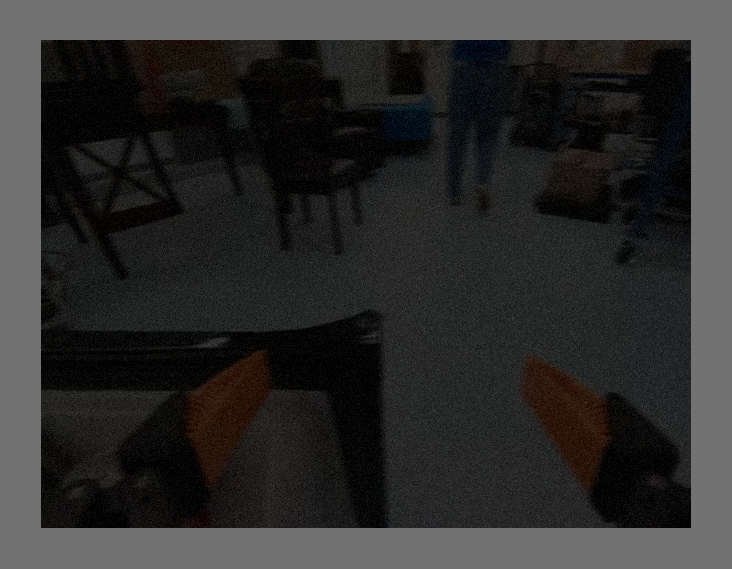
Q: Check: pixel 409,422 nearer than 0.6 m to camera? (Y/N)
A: N
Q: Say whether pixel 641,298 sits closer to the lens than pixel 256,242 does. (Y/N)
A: Y
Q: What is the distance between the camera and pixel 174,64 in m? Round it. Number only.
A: 2.0
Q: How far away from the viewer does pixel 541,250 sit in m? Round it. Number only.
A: 1.8
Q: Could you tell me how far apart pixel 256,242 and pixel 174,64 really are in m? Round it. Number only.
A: 1.1
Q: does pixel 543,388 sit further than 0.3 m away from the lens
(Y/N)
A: N
